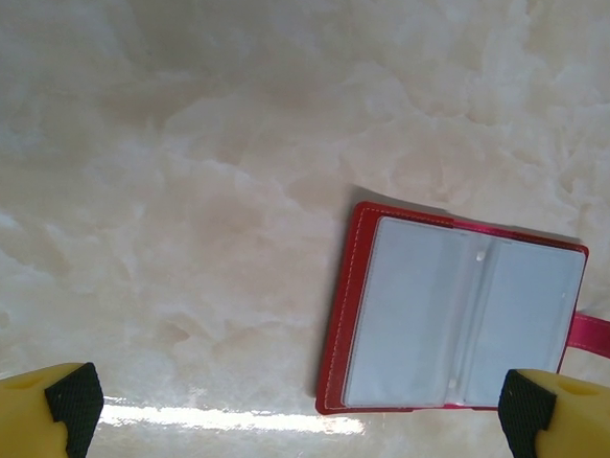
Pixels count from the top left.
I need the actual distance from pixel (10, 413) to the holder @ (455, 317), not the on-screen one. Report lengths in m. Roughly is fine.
0.20 m
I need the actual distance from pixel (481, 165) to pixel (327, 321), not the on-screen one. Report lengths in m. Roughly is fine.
0.11 m
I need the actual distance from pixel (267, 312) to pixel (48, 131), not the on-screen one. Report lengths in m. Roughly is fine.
0.12 m
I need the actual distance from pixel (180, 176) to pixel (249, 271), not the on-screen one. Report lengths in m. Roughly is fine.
0.05 m
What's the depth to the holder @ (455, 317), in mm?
215 mm
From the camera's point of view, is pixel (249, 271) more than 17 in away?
no
